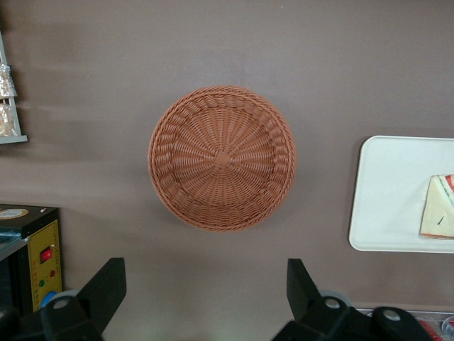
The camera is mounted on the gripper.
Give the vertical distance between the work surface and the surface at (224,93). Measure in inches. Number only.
2
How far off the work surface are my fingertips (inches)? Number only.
18
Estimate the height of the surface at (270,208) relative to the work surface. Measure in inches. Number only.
2
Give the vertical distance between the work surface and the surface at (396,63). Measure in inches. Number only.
0
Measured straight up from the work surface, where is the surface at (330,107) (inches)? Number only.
0
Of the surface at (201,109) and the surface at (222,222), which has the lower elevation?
surface at (201,109)
